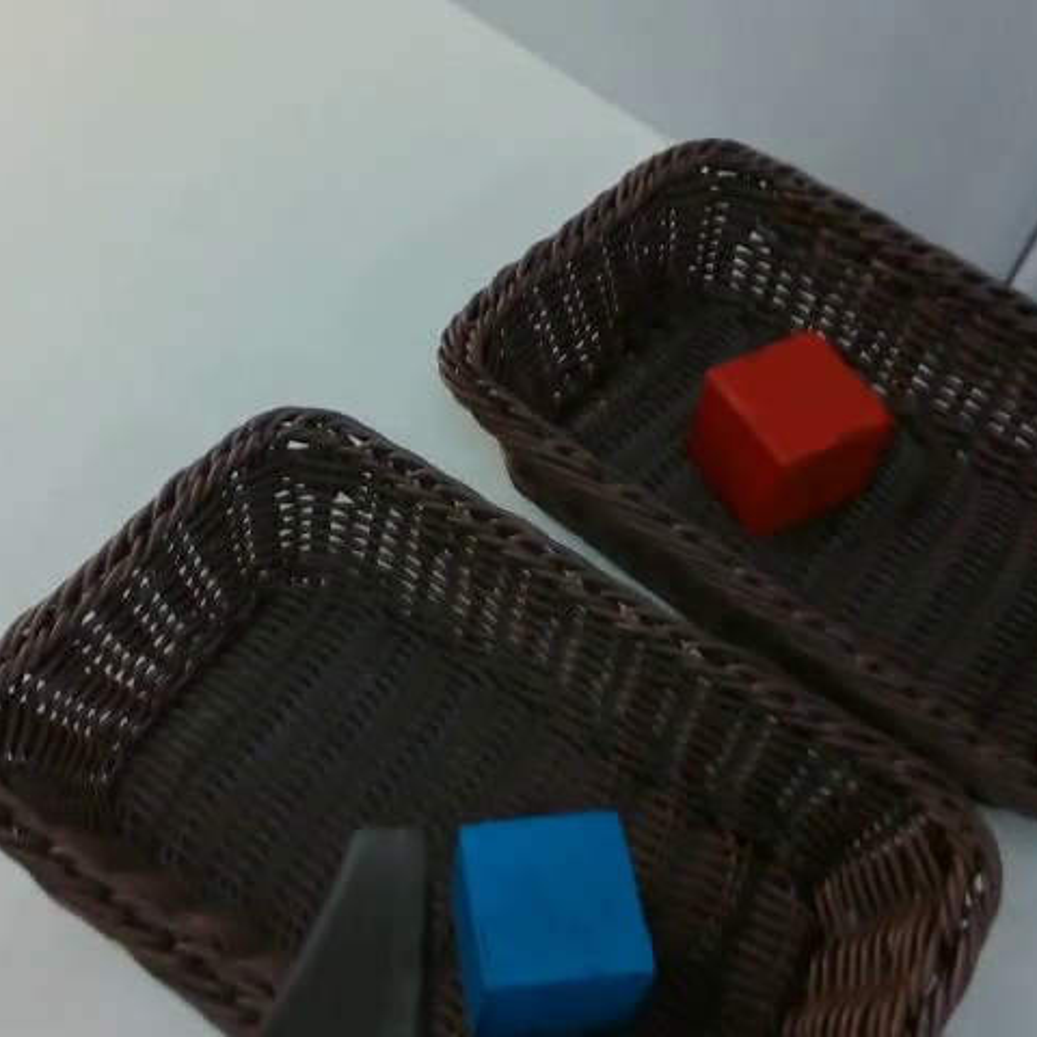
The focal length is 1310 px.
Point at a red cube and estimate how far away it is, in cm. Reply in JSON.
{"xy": [787, 428], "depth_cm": 47.7}
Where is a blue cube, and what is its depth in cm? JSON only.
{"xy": [549, 923], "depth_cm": 37.7}
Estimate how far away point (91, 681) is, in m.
0.448
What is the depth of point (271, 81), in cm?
69.1
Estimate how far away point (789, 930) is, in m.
0.430
